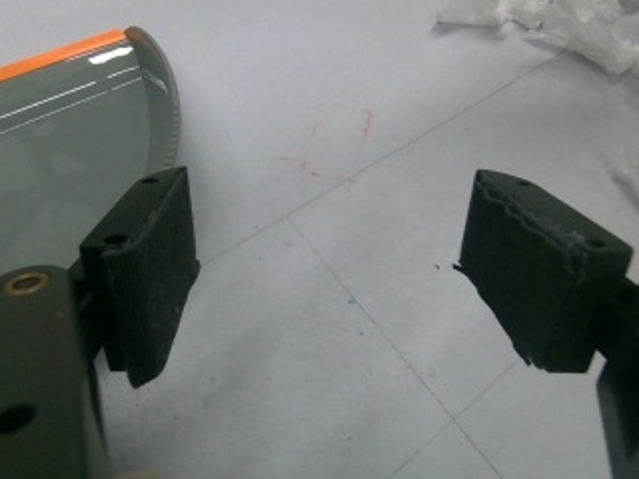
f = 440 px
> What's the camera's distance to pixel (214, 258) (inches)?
Around 6.3 in
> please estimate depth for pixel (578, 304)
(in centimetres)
Around 7.9 cm
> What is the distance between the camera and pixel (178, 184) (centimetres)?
Around 10.1 cm
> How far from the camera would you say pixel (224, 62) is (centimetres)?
Around 21.1 cm
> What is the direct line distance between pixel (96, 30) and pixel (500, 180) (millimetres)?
Around 215 mm
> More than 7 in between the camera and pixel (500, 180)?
No
